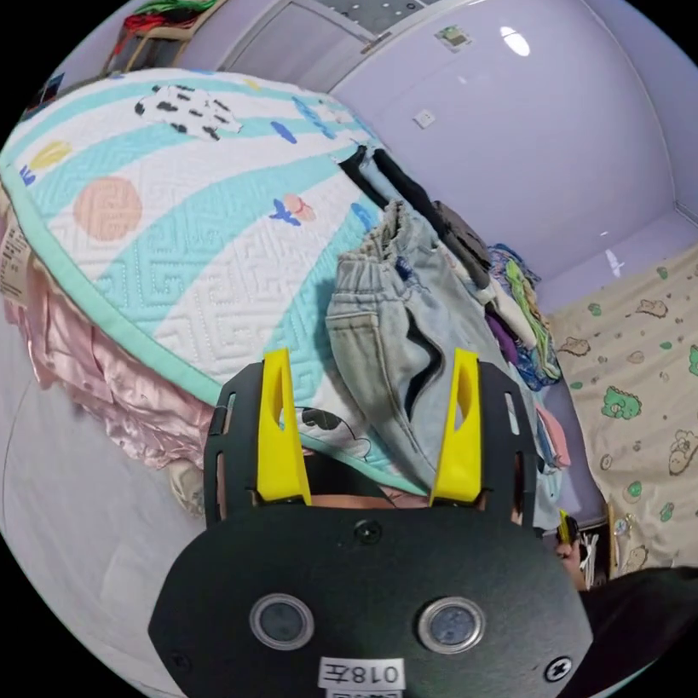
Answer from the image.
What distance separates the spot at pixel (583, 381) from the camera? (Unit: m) 1.151 metres
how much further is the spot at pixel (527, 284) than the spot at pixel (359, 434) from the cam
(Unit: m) 1.395 metres
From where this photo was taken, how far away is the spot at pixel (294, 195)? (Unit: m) 0.341 metres
